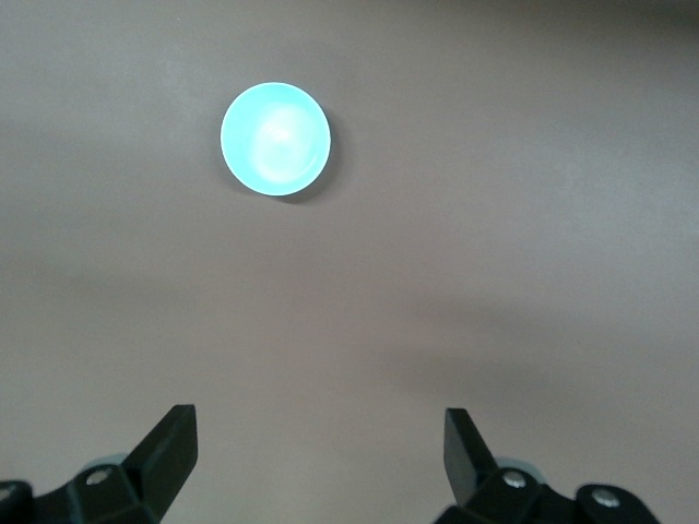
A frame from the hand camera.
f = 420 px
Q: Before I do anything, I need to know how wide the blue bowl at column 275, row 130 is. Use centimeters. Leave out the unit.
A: 12.1
